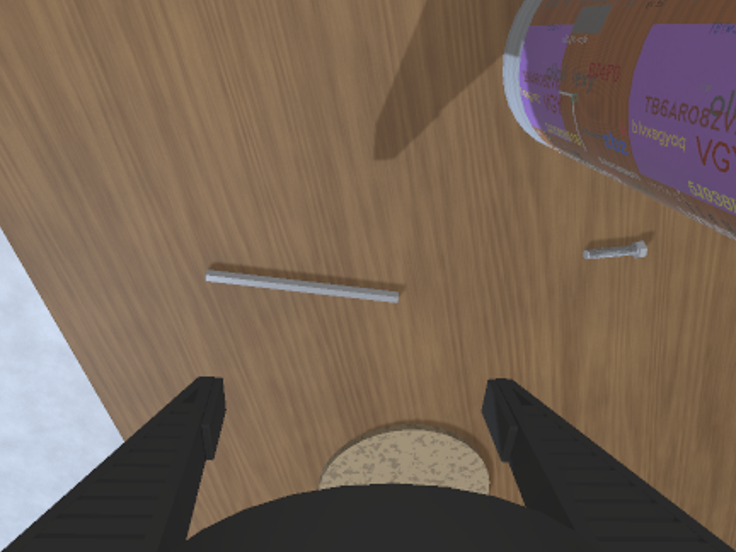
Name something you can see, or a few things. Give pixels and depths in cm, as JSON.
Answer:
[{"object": "bolt", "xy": [632, 249], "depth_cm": 20.7}, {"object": "coaster", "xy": [408, 460], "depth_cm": 25.0}]

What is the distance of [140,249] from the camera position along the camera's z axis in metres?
0.19

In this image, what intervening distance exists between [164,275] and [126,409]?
0.08 metres

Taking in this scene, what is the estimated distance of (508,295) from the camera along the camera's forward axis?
216mm

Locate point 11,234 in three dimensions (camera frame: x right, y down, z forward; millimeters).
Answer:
(-139, -16, 179)

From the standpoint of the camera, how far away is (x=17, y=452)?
41.33 inches

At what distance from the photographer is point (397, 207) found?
0.631ft

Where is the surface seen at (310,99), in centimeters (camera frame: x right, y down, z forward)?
(-2.1, -6.2, 17.1)

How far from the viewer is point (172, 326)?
205 mm

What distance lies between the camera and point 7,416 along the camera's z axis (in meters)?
1.00

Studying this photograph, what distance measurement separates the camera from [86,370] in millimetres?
211

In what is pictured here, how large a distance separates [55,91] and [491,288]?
18.1cm

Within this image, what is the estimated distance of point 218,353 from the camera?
0.21m
